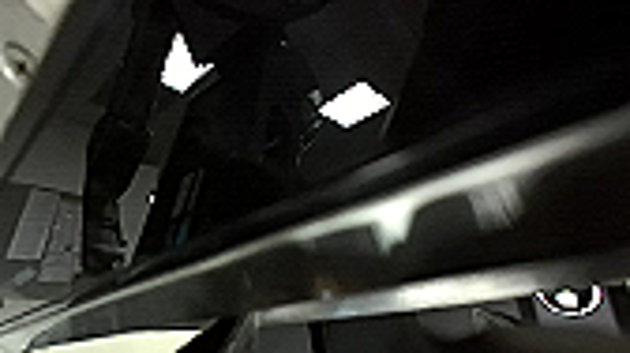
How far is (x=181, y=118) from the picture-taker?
12.3 centimetres

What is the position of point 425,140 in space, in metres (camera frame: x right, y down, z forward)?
(0.027, -0.008, 0.081)

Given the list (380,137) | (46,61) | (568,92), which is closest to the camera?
(568,92)

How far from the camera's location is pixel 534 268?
0.234 ft

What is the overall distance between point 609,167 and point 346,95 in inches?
2.22

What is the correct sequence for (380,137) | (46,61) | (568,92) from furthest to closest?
(46,61) > (380,137) > (568,92)

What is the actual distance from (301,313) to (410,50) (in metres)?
0.085

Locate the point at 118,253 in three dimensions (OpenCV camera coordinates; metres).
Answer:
(-0.094, 0.037, 0.163)

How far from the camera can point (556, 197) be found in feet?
0.216

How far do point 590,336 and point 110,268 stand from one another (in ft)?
0.619

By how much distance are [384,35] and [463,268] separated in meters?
0.058

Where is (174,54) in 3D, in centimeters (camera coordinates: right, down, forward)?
(-4.5, -3.9, 10.8)

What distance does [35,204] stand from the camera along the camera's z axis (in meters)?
0.181

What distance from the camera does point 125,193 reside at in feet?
0.493

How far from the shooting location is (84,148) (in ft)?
0.482

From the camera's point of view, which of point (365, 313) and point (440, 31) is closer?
point (440, 31)

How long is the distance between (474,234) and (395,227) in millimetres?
18

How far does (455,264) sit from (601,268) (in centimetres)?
2.7

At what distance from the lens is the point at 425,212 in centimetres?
7.9

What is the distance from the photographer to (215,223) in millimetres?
125

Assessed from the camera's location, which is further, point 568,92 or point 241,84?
point 241,84

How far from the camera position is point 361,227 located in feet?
0.290

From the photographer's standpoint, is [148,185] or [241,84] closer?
[241,84]
